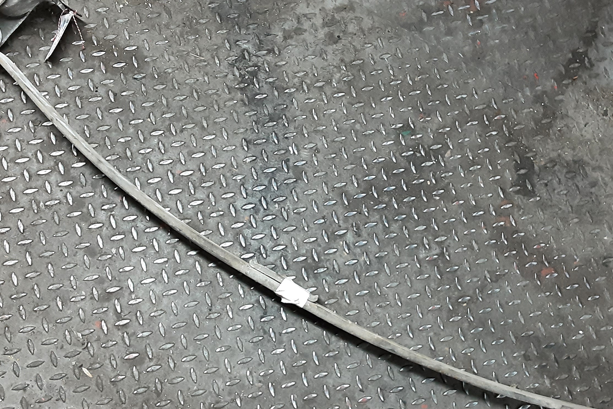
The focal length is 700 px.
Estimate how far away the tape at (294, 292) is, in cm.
119.1
